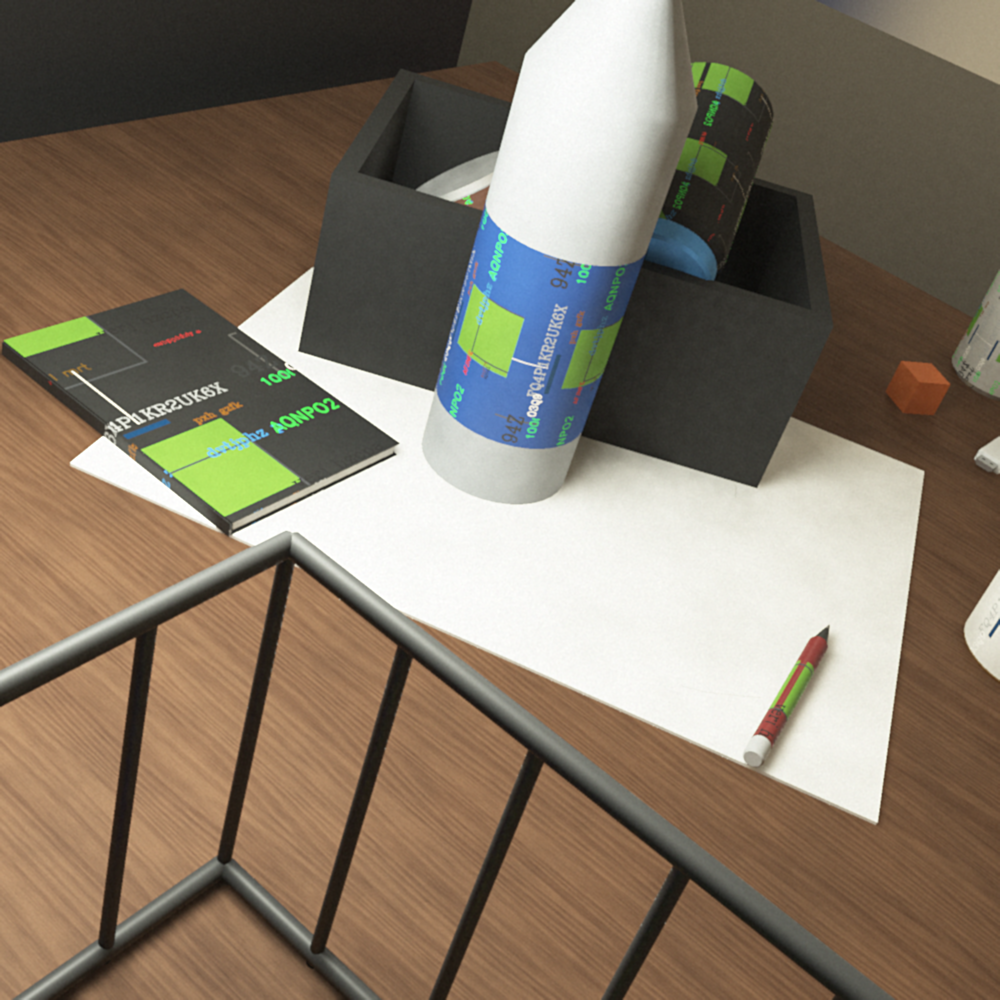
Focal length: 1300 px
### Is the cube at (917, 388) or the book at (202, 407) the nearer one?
The book.

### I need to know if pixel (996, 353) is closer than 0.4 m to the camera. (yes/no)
No.

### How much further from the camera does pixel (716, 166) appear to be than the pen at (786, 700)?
0.110 m.

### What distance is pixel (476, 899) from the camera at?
0.407 m.

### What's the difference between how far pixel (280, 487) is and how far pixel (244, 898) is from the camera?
0.192 m.

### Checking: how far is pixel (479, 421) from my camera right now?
0.711 m.

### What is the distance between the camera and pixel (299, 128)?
1.082 m.

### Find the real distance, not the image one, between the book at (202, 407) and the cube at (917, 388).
0.518 m.

